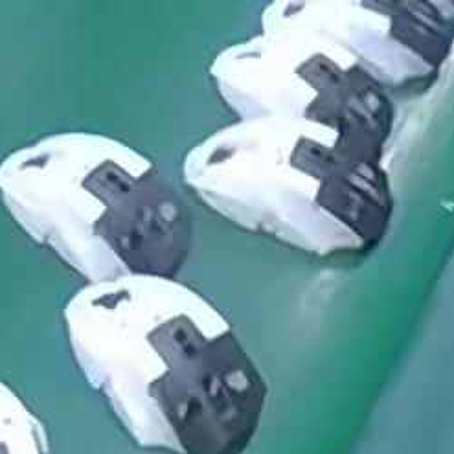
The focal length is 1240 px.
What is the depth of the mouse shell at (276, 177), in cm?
68.7
